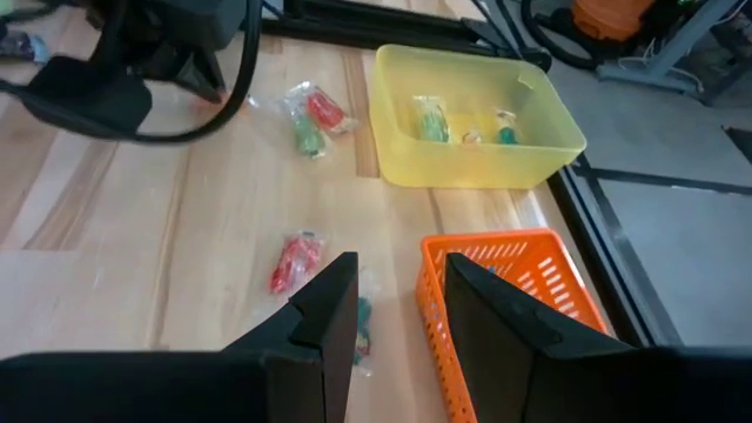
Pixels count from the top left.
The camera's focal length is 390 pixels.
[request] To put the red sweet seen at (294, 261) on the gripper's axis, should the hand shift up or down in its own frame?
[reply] Down.
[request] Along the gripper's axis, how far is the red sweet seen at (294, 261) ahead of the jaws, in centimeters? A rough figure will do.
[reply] About 15 cm.
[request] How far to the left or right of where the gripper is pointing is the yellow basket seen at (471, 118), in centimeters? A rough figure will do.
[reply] Right 10 cm.
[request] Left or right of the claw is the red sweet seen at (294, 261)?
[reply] Left.
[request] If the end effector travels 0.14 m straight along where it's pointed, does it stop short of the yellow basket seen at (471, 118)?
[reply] Yes.
